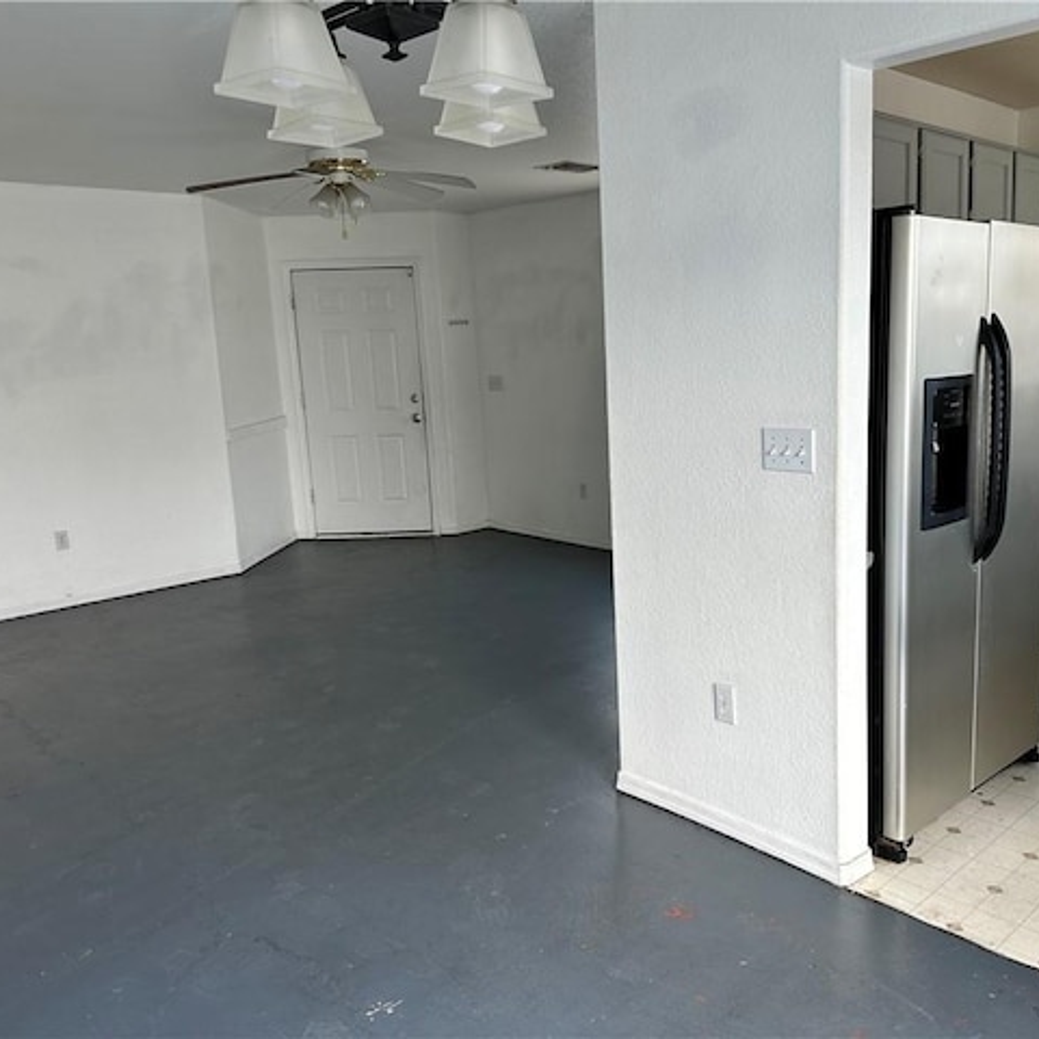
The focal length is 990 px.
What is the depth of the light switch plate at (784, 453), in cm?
251.0
